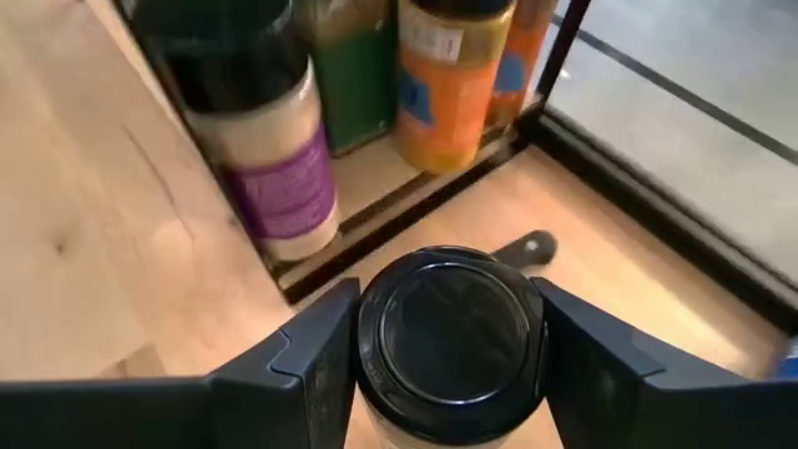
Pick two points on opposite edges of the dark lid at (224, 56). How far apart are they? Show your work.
True size ~ 4.2 cm
Endpoints: (151, 56), (307, 56)
Size in the image = 307 - 151 = 156 px
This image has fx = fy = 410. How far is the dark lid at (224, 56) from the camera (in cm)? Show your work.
Depth = focal length * true size / size in the image = 410 * 4.2 / 156 = 11.0 cm
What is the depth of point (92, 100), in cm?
31.3
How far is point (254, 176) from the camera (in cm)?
14.0
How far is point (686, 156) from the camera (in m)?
1.397
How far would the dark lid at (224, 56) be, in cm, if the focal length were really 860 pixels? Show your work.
Depth = focal length * true size / size in the image = 860 * 4.2 / 156 = 23.2 cm
